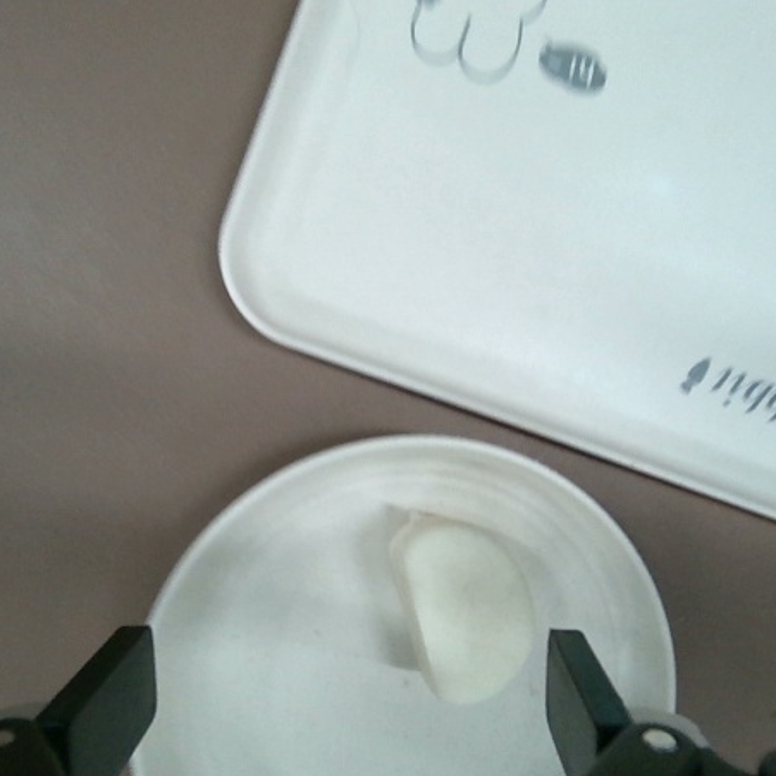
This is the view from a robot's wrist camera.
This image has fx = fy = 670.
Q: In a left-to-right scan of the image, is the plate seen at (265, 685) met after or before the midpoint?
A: Before.
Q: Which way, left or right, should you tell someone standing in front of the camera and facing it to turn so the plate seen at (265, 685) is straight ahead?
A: Right.
